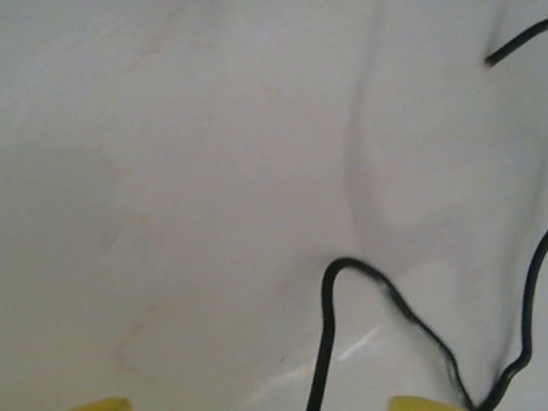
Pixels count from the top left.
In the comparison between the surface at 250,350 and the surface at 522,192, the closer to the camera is the surface at 250,350.
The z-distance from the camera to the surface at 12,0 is 100mm.
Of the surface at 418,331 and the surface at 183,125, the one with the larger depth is the surface at 418,331.
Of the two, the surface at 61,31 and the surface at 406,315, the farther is the surface at 406,315.
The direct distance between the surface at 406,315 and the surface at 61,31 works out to 102mm.
